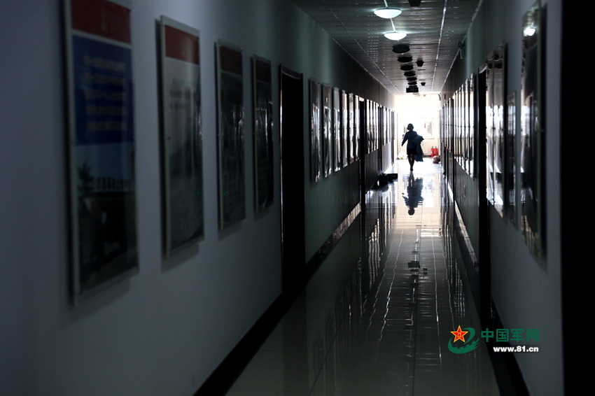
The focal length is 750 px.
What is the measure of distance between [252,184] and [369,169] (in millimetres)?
14009

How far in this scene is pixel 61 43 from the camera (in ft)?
9.51

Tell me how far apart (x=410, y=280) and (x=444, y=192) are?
11393mm

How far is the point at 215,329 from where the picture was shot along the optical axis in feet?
16.9

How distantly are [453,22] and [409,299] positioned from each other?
490cm

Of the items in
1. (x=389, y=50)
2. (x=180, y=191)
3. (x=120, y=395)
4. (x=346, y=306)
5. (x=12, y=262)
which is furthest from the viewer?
(x=389, y=50)

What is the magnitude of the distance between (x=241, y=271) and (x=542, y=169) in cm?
283

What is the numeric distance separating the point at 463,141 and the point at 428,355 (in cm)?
699

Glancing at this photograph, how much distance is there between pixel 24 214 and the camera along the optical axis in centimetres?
263

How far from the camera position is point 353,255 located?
1014cm

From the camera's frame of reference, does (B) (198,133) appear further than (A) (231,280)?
No

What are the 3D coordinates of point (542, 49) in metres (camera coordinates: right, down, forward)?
(1.23, -0.75, 3.76)

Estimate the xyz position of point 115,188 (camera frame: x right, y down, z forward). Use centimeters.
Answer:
(-81, -4, 333)

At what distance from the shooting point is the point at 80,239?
297 cm

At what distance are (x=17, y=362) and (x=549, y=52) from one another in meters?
2.71

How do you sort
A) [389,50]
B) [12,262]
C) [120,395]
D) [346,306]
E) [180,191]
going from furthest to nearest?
[389,50]
[346,306]
[180,191]
[120,395]
[12,262]

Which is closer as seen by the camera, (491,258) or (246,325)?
(246,325)

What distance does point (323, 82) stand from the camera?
10.8 metres

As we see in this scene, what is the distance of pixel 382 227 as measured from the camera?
12828 millimetres

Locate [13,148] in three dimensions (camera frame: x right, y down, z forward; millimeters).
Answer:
(-976, -170, 2578)

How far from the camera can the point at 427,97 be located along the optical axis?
132 feet

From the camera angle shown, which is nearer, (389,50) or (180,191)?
(180,191)

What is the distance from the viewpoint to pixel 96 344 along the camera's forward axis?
3195 millimetres
